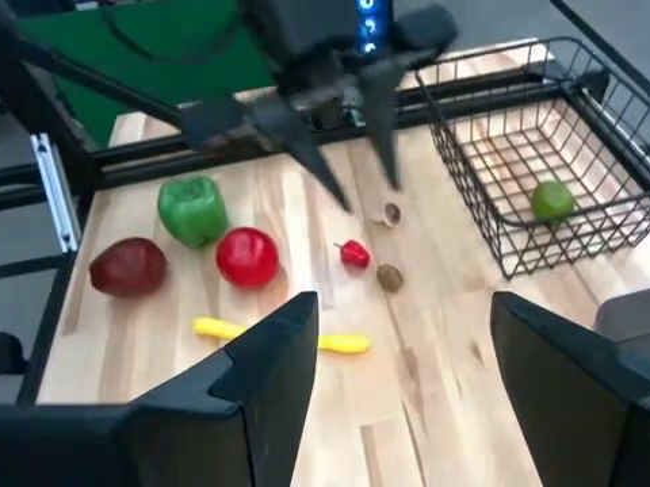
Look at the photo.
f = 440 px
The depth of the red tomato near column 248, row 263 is 475 mm.
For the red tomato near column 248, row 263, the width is 66 mm.
